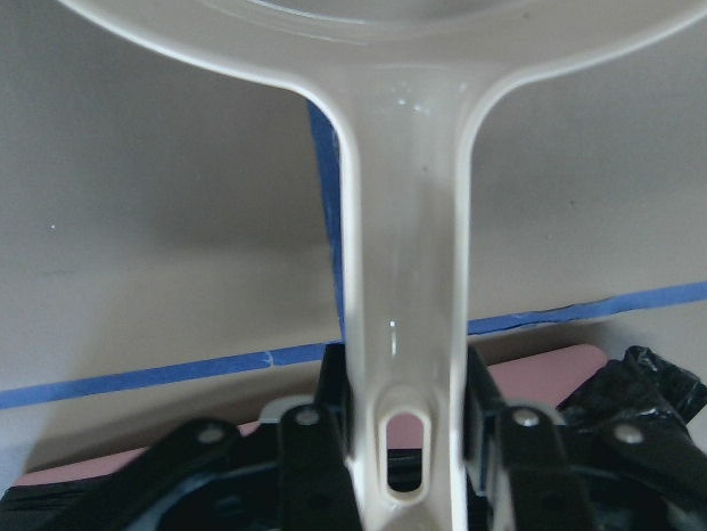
The estimated distance from the spot at pixel <401, 282> to the dustpan handle @ <402, 275> is 0.2 centimeters.
From the lens, the dustpan handle @ <402, 275> is about 13.5 centimeters away.
The distance between the lens and the spot at pixel <305, 459> is 9.3 centimeters.
By my estimate, the spot at pixel <211, 334> is 22.4 centimeters from the camera.
Taking depth into account, the spot at pixel <523, 204> and the spot at pixel <305, 459> are 15.3 centimeters apart.
The camera sees the spot at pixel <550, 143> at a depth of 20.3 centimeters.
Seen from the camera, the spot at pixel <523, 204> lies at a depth of 21.2 centimeters.
The estimated depth of the spot at pixel <401, 282> from the camera is 13.5 centimeters.
